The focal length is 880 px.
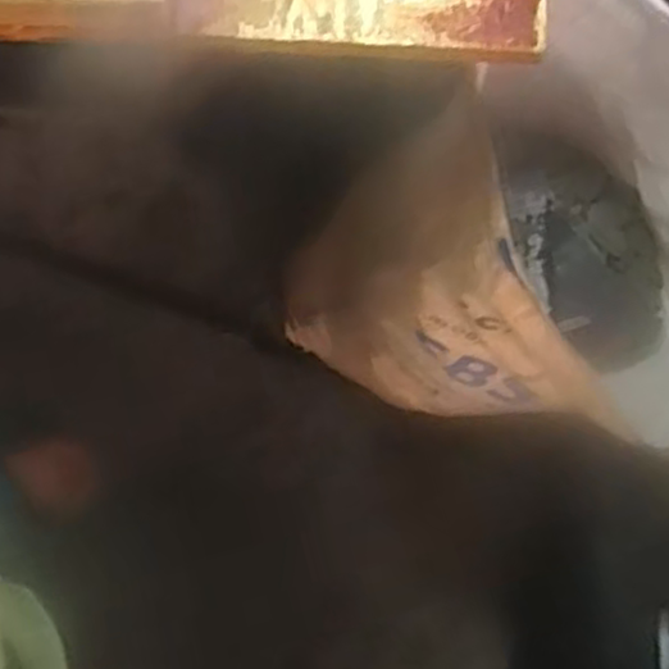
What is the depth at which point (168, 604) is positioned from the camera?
139.5 cm

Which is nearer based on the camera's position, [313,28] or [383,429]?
[313,28]

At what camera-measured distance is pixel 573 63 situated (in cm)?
97.6

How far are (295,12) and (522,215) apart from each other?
2.226ft

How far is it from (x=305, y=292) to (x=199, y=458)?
322 millimetres

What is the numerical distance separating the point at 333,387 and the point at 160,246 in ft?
1.164

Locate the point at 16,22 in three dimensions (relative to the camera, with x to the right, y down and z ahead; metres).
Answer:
(-0.171, -0.168, 0.457)

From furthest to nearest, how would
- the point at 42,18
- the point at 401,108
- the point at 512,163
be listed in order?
the point at 401,108 → the point at 512,163 → the point at 42,18

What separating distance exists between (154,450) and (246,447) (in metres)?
0.150

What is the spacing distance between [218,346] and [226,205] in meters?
0.225

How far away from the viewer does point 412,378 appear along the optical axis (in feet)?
3.859

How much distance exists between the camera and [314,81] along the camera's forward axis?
1.376 m

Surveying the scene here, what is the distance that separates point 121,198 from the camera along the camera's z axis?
54.89 inches

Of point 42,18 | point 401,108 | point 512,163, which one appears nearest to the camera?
point 42,18

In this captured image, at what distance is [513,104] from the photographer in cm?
107.8

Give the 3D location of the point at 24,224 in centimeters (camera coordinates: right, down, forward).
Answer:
(-49.7, -17.6, 137.5)

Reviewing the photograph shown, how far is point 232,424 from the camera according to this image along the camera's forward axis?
1401 millimetres

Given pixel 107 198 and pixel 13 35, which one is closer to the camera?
pixel 13 35

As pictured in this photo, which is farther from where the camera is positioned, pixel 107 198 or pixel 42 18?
pixel 107 198

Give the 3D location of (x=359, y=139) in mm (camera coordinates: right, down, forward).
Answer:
(38, -301, 1357)

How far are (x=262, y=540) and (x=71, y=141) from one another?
0.767 m

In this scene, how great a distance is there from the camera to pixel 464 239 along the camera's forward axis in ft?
2.614

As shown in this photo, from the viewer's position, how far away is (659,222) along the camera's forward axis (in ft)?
3.398
